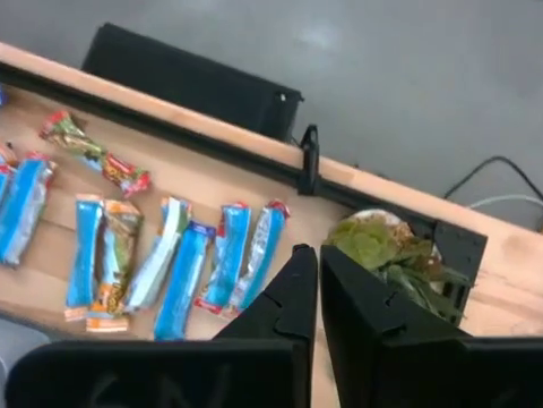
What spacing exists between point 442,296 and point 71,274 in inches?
14.57

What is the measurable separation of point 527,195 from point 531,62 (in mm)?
490

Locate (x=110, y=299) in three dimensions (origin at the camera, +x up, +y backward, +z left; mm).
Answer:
(-99, -388, 166)

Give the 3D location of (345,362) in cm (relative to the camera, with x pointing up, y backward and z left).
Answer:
(-3.5, -8.0, -1.6)

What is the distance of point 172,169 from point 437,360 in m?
0.41

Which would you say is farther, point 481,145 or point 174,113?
point 481,145

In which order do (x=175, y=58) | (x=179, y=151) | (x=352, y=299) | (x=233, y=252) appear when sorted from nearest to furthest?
(x=352, y=299) → (x=233, y=252) → (x=179, y=151) → (x=175, y=58)

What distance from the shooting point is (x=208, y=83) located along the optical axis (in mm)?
799

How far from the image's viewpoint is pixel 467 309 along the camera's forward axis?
40.7cm

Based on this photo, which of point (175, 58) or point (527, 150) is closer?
point (175, 58)

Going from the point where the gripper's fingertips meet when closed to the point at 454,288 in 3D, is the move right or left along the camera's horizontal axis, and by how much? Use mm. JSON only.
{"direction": "right", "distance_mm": 154}

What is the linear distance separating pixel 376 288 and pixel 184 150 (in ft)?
1.23

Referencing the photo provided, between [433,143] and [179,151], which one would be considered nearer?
[179,151]

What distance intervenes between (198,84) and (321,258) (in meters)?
0.77

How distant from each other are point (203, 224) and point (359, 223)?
0.17 metres

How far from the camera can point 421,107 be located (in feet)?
4.19

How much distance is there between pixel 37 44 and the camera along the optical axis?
1.30 metres

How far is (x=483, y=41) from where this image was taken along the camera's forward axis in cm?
129.7

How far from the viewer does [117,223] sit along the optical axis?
40.1 centimetres

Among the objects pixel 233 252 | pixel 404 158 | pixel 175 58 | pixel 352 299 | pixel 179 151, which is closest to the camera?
pixel 352 299

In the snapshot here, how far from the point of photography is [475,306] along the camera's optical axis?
40.9cm

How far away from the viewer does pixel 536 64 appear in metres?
1.29

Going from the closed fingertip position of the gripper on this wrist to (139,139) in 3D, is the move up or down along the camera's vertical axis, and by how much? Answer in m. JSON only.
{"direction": "up", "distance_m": 0.090}

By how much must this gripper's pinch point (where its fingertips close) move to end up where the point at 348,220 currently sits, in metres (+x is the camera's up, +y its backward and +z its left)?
(0.002, -0.241, -0.058)

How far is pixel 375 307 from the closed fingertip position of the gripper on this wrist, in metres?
0.04

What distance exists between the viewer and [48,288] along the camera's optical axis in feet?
1.36

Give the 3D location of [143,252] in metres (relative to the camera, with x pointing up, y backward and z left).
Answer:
(-0.053, -0.416, 0.142)
